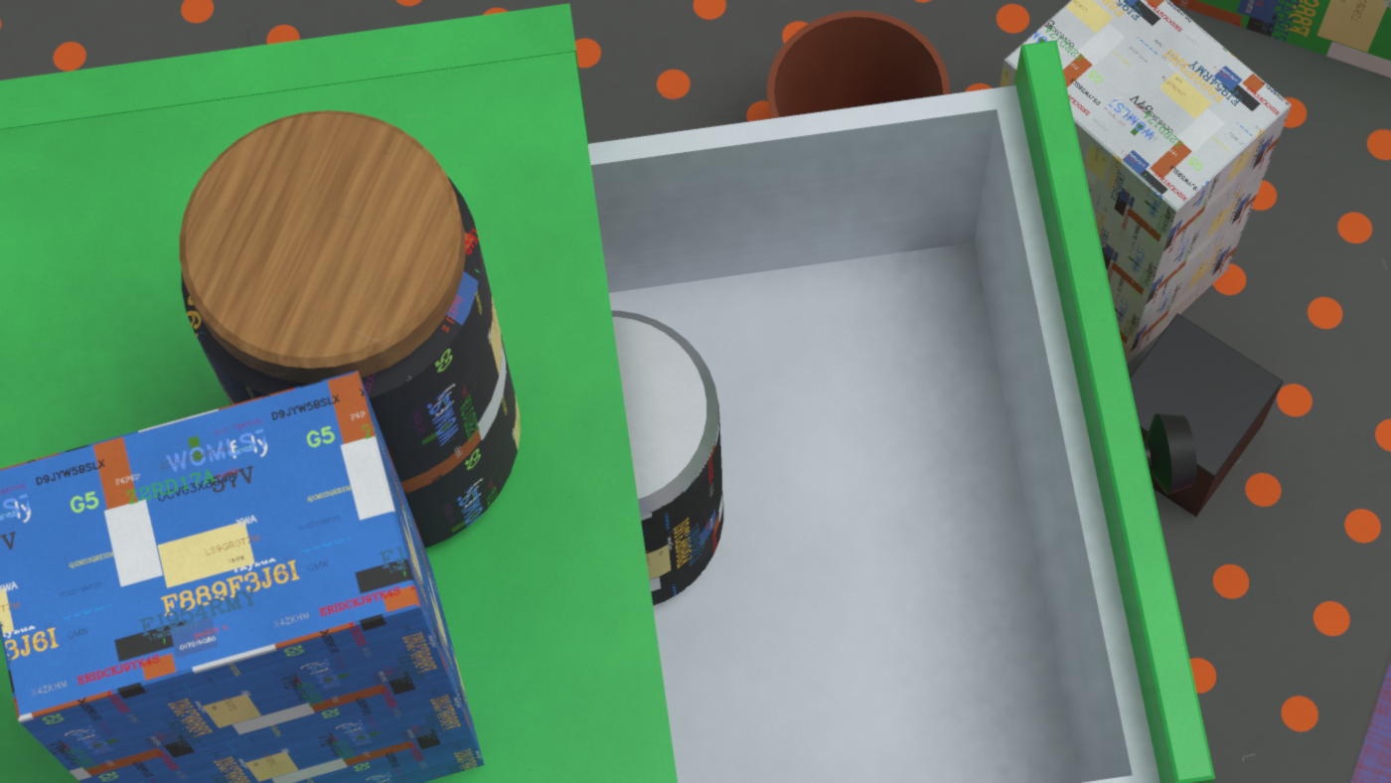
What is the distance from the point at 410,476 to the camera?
0.76 m

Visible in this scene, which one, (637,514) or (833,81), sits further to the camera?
(833,81)

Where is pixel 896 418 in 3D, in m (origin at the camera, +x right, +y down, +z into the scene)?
(0.074, 0.010, 1.004)

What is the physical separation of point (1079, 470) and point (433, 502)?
0.22 meters

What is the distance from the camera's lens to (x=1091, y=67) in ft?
3.53

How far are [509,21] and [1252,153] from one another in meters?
0.34

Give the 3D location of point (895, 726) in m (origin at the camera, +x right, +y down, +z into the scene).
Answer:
(0.071, 0.118, 0.961)

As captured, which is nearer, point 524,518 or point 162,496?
point 162,496

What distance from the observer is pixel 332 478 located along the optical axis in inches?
26.12

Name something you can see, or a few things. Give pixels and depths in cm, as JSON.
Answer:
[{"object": "jar", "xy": [360, 290], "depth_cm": 69.3}, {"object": "box", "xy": [231, 603], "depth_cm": 65.2}]

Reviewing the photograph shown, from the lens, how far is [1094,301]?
2.861ft

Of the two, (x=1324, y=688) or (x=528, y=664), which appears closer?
(x=528, y=664)

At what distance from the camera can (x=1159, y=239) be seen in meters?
1.08

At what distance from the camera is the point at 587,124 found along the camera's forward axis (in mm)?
1251

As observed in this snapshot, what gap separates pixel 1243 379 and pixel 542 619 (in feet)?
1.42

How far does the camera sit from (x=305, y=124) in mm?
711

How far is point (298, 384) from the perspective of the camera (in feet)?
2.30

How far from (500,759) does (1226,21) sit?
2.024 feet
